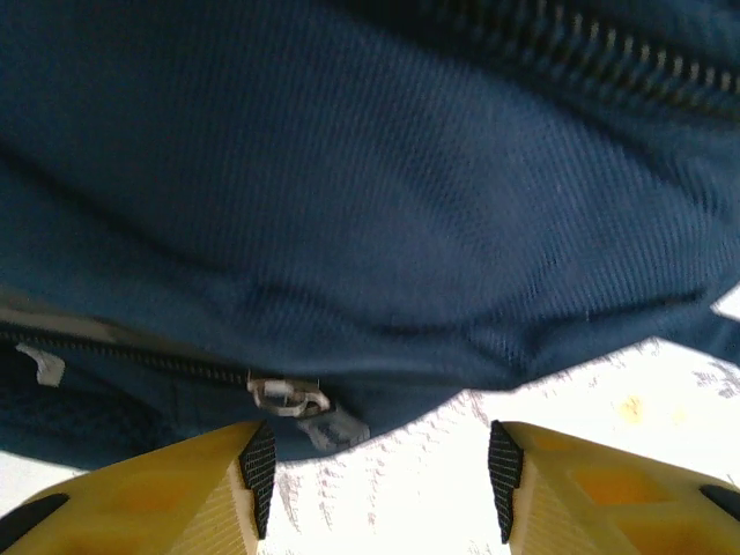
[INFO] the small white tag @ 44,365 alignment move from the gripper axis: 11.9 cm to the left, 2.5 cm down
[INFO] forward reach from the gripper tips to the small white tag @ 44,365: 5.9 cm
